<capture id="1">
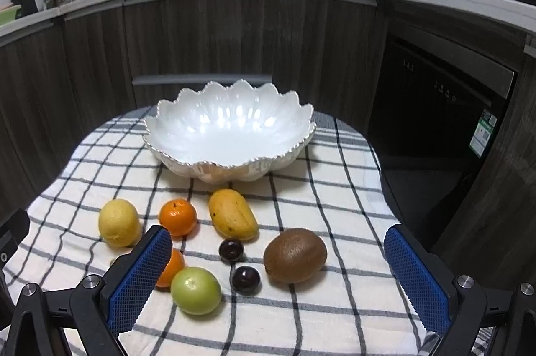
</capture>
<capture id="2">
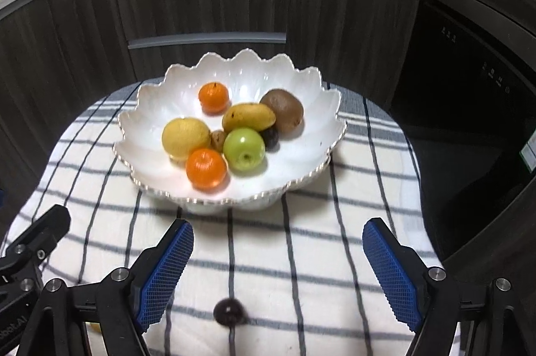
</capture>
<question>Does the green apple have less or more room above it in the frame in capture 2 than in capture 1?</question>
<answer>less</answer>
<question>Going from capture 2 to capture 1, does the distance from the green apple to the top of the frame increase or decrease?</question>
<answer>increase</answer>
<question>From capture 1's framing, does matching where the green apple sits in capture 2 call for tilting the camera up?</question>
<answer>no</answer>
